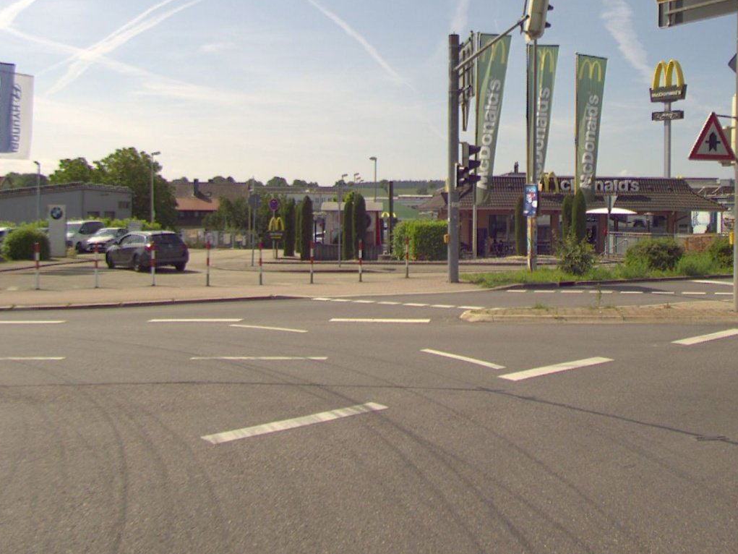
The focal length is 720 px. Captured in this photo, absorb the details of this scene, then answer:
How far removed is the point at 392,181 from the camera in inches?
1290

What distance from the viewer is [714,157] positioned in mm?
10765

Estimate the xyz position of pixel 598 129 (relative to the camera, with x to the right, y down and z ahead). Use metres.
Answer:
(10.54, -6.50, 31.60)

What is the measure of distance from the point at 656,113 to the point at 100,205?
5386cm

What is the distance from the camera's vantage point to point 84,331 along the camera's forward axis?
11347 millimetres

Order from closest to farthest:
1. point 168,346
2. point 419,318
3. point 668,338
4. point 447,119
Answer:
point 668,338, point 168,346, point 419,318, point 447,119

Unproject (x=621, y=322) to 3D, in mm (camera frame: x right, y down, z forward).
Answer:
(3809, 672, 10575)

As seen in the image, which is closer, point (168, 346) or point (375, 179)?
point (168, 346)

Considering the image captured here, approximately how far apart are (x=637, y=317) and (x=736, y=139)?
3402 millimetres

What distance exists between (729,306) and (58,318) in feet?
38.3

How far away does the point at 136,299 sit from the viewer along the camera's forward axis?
1592 cm

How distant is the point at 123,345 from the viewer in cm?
982

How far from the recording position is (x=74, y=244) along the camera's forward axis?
150 ft

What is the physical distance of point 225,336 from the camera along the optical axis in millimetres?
10262

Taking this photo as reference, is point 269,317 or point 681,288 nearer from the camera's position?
point 269,317

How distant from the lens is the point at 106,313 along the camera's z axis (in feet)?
46.4

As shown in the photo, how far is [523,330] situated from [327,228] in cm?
2883

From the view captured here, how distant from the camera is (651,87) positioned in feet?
180

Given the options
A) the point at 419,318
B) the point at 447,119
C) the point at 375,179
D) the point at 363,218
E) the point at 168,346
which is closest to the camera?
the point at 168,346

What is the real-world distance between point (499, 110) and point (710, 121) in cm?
1796

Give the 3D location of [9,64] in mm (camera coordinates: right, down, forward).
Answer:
(-14652, -8450, 30563)

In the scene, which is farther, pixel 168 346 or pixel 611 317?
pixel 611 317

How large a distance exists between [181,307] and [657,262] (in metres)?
12.7
